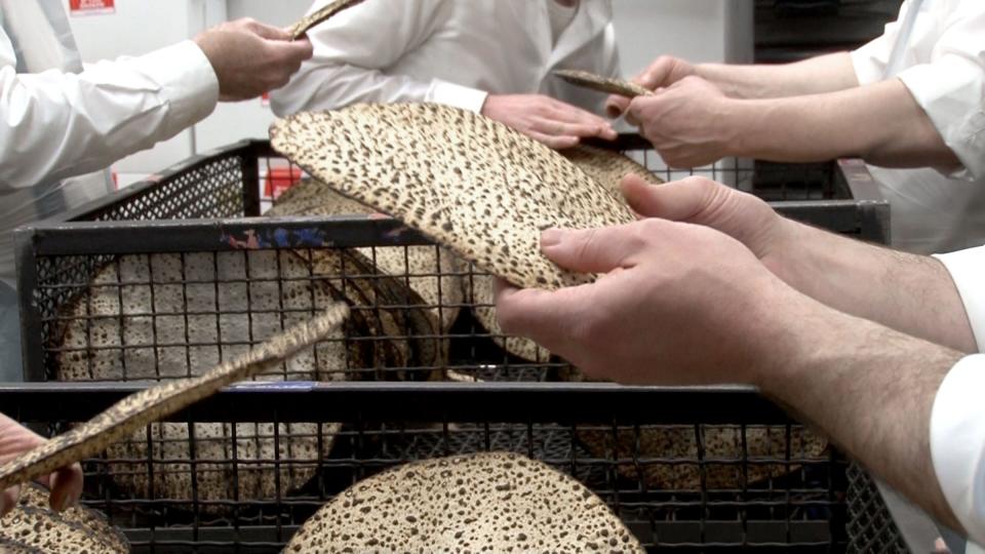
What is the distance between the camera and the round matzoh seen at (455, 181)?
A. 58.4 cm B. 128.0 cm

B

